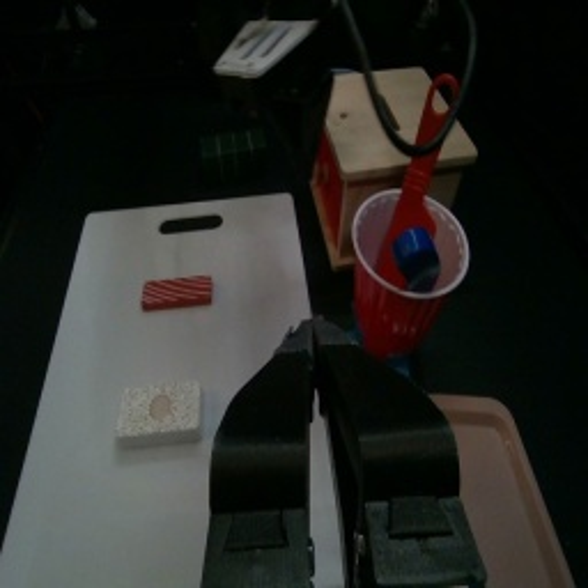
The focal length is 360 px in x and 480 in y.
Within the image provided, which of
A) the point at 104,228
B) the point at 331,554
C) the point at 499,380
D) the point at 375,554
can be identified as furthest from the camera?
the point at 104,228

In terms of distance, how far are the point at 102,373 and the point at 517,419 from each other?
42.6cm

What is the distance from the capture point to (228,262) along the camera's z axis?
0.460 meters

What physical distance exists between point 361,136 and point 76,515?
0.391 metres

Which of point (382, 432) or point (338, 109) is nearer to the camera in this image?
point (382, 432)

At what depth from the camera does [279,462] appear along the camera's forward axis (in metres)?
0.072

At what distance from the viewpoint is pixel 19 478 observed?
1.037ft

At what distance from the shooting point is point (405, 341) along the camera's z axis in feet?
1.131

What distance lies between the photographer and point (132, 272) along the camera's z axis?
44.6 centimetres

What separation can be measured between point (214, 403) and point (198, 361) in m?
0.043

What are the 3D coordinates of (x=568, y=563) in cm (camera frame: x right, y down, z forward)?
(22.4, 16.8, 29.4)

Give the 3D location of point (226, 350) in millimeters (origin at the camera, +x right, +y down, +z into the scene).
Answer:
(-75, 47, 391)

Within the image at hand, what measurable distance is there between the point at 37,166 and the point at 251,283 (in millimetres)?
394

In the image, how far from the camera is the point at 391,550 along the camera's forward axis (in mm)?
67

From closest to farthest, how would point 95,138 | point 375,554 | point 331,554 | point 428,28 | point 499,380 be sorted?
point 375,554
point 331,554
point 499,380
point 95,138
point 428,28

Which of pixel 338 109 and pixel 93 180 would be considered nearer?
pixel 338 109

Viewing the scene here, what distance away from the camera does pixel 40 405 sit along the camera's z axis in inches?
13.87

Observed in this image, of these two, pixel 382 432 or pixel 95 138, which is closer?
pixel 382 432

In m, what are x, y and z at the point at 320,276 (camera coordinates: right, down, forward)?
(0.031, -0.014, 0.453)

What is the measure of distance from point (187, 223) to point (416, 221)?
0.997ft

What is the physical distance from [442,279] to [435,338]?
8.7cm

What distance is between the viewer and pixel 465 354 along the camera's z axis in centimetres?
39.8

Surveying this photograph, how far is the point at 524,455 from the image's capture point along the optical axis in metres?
0.330
